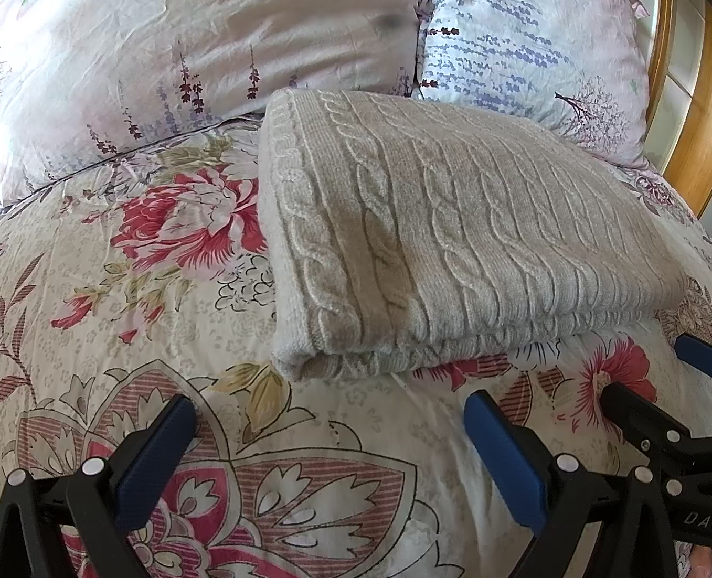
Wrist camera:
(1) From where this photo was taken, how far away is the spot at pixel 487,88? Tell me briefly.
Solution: Looking through the camera, the spot at pixel 487,88 is about 0.271 m away.
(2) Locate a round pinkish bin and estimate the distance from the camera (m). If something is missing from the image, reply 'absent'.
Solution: absent
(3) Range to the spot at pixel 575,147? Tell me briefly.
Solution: The z-distance from the camera to the spot at pixel 575,147 is 0.209 m.
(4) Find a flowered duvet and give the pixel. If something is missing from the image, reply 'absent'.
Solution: 123,333
